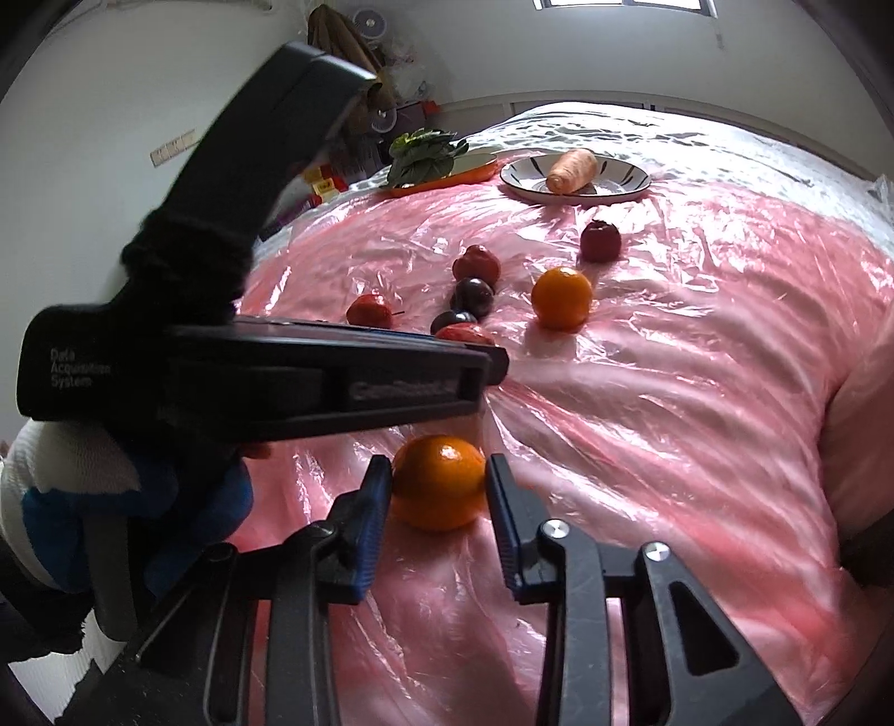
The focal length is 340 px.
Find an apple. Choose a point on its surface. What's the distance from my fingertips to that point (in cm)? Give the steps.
Where the fingertips would meet: at (440, 468), depth ≈ 12.9 cm
Apple: at (479, 263), depth ≈ 23.0 cm
Ahead = object depth − fingertip depth = 23.0 − 12.9 = 10.1 cm
Right of the fingertips ≈ 2.8 cm
Down from the fingertips ≈ -11.4 cm
Straight-line distance = √(ahead² + right² + down²) = √(10.1² + 2.8² + (-11.4)²) = 15.5 cm
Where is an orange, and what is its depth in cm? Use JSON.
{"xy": [439, 472], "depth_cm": 11.3}
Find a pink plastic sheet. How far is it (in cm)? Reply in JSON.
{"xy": [671, 422], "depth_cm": 12.5}
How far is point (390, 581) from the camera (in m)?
0.106
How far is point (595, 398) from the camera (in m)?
0.144
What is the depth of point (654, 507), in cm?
10.3
